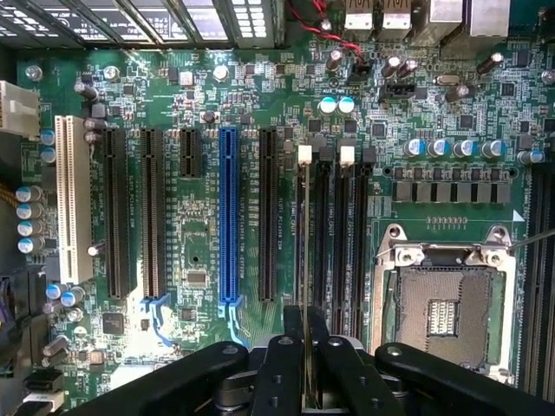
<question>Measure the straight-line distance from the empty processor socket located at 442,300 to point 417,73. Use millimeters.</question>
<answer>122 mm.</answer>
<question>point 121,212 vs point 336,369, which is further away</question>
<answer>Point 121,212.</answer>
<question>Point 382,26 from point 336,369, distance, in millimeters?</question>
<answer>152 mm.</answer>
